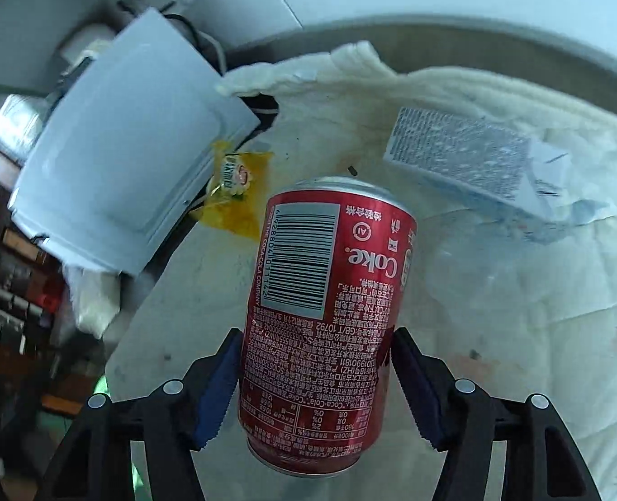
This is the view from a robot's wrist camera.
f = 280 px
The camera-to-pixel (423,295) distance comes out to 0.170 metres.
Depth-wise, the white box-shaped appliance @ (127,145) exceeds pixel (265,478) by 0.116 metres.
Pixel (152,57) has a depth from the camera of 0.233 metres.
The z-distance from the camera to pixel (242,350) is 0.102 metres.
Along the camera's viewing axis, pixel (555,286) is 0.123 metres out.
